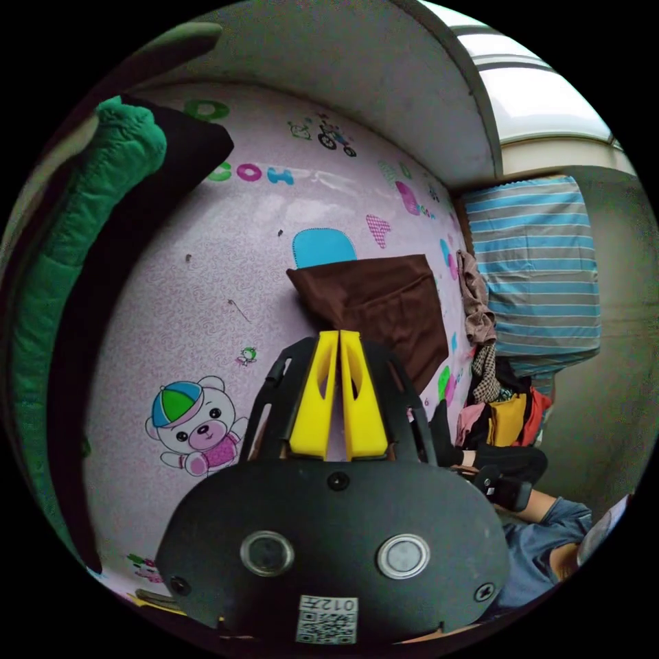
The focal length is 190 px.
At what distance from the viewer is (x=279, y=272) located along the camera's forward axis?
12.29 inches

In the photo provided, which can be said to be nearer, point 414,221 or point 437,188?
point 414,221

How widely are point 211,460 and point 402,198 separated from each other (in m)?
0.95

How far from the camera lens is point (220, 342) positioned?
0.832 ft

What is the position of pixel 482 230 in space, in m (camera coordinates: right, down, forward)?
(1.189, -0.822, 1.100)

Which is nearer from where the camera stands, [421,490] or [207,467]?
[421,490]

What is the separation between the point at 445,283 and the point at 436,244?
191 mm

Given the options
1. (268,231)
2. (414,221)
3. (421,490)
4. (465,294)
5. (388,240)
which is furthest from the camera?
(465,294)

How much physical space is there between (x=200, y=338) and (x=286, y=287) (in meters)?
0.16

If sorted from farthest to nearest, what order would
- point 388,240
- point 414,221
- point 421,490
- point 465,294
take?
point 465,294
point 414,221
point 388,240
point 421,490

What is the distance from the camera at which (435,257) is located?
0.76 metres

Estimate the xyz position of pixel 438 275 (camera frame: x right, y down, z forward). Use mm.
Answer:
(470, -262, 752)

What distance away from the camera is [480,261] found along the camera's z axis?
1.21 meters

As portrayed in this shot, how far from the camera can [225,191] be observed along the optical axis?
0.24 m

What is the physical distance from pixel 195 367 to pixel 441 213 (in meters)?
1.34

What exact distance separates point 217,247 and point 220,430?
0.28 m

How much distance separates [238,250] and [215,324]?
120mm

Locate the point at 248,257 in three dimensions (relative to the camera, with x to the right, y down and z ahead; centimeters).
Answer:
(-13.3, -12.5, 27.9)

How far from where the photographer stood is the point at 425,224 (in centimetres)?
72.7

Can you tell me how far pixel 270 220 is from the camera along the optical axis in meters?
0.30

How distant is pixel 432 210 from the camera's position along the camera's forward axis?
0.81 meters

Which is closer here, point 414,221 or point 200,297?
point 200,297

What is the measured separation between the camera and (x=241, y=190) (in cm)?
26.0
